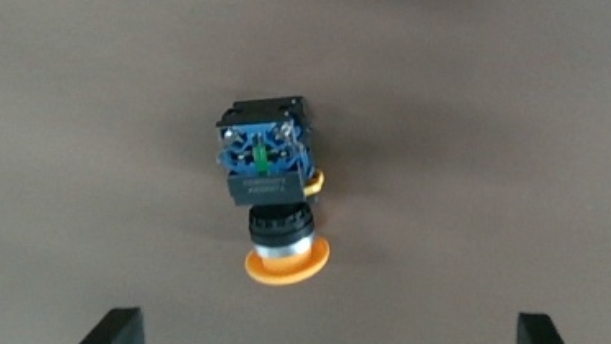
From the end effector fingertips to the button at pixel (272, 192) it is 11.3 centimeters.
